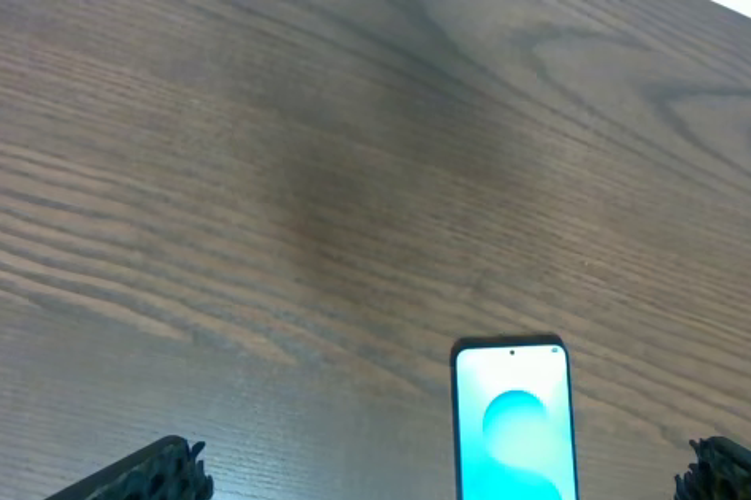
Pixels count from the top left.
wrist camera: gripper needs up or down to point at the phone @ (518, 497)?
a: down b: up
a
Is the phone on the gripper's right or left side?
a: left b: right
b
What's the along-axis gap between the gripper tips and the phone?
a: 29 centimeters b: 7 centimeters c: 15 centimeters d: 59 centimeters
c
